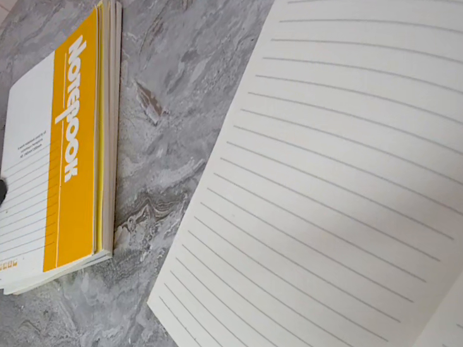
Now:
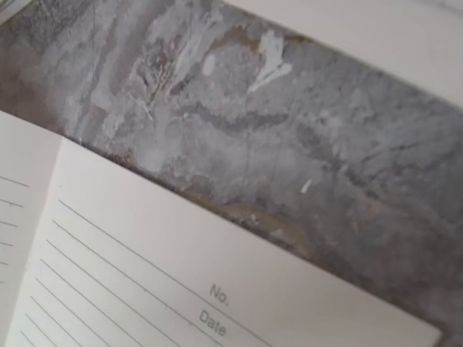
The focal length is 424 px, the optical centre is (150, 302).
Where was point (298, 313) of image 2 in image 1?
out of view
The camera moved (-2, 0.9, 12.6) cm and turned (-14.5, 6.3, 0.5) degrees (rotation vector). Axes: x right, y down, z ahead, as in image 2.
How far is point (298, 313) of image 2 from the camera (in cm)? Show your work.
In image 1: out of view, so can't triangulate
Estimated depth ≈ 10.9 cm
